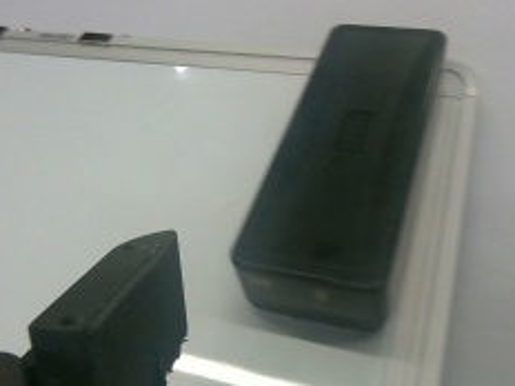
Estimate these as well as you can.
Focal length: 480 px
Input: To pick up the black board eraser, how wide is it across? Tell me briefly.
Output: Looks like 4.8 centimeters.
Input: Need depth of the black board eraser from the camera. Tell me briefly.
Output: Roughly 15.2 centimeters.
